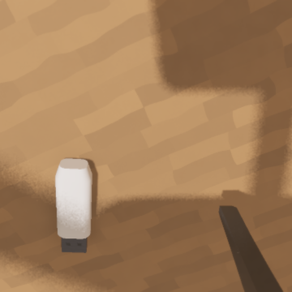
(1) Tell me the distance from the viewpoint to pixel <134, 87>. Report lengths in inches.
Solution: Looks like 5.5 in.
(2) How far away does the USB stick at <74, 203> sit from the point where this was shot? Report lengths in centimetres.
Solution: 15.3 cm or so.
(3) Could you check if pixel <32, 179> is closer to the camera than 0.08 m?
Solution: no
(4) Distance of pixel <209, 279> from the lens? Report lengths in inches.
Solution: The camera is 7.8 in from pixel <209, 279>.
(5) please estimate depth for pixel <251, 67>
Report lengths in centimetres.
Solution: Estimated at 13.8 cm.
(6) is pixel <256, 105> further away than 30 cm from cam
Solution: no
